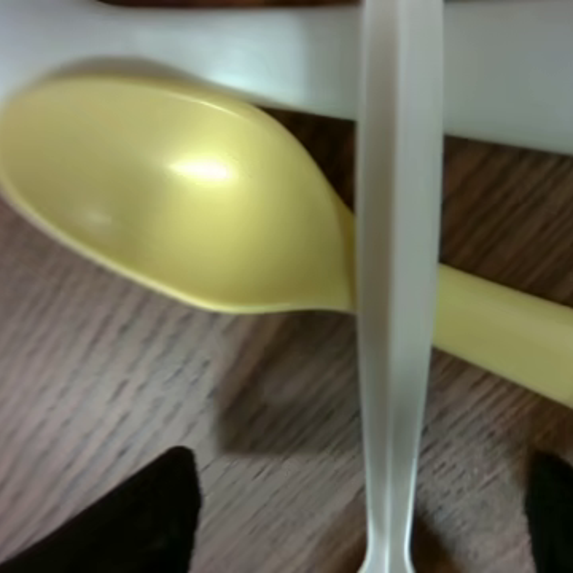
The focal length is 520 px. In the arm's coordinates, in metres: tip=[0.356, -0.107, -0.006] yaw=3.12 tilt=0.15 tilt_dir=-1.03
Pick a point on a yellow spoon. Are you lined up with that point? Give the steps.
Yellow spoon: pixel (148, 167)
Spot straight below the gripper: (360, 474)
Error right in the picture ≈ -0.031 m
Error up in the picture ≈ 0.055 m
Picture right, in the arm's axes = (cos(yaw), sin(yaw)) = (cos(3.12), sin(3.12)) = (-1.000, 0.022)
Picture up, in the arm's axes = (-sin(yaw), cos(yaw)) = (-0.022, -1.000)
Move = error right · picture right + error up · picture up = -0.031 · (-1.000, 0.022) + 0.055 · (-0.022, -1.000) = (0.030, -0.056) m
New position = tip + move = (0.356, -0.107) + (0.030, -0.056) = (0.386, -0.163) m
Distance to move = √(0.030² + (-0.056)²) = 0.064 m
Lined up (within 0.02 m)? 0.064 ≥ 0.02, so no
